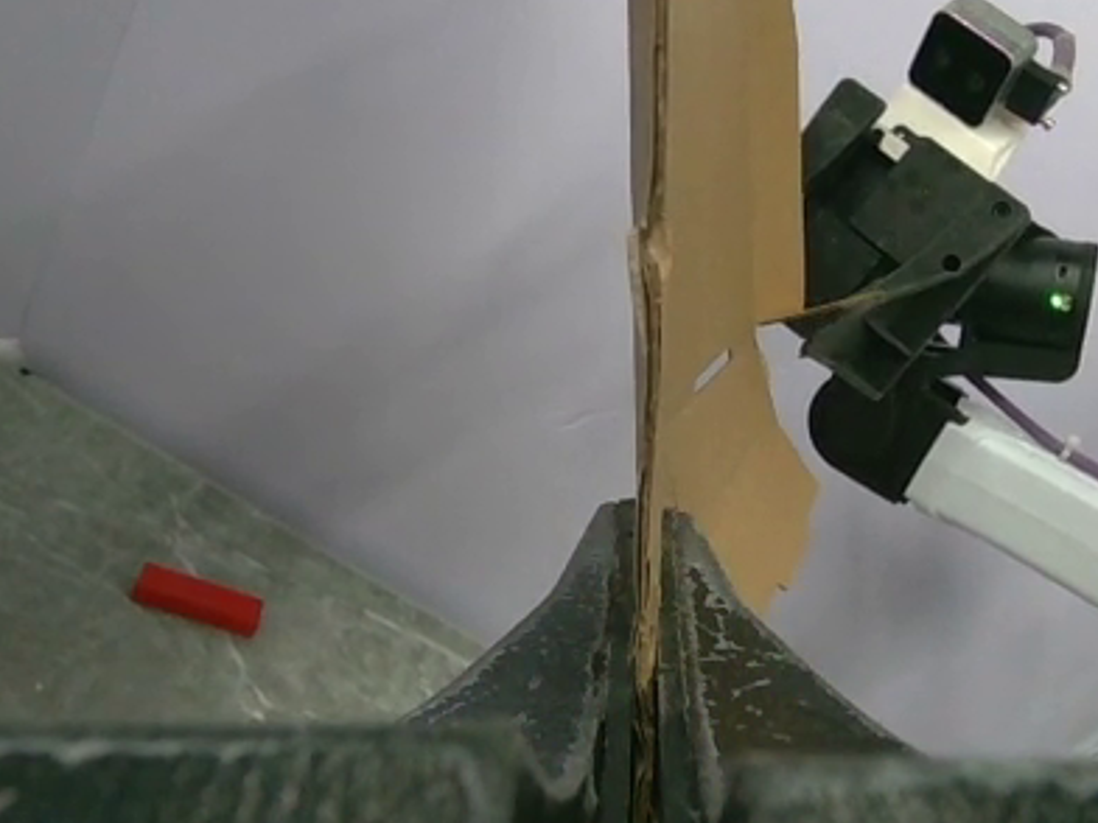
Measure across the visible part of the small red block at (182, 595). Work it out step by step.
Real size ~ 8.5 cm
Opposite edges: (138, 581), (258, 619)
Size in pixels = sqrt((258 - 138)**2 + (619 - 581)**2) = 126 px
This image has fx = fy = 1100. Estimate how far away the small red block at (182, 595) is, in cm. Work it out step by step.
Distance from the camera = focal length * real size / size in pixels = 1100 * 8.5 / 126 = 74.2 cm
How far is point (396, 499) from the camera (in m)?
0.939
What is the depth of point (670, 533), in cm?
12.8
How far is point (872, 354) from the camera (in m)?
0.462
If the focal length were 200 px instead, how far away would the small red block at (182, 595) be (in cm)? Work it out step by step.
Distance from the camera = focal length * real size / size in pixels = 200 * 8.5 / 126 = 13.5 cm
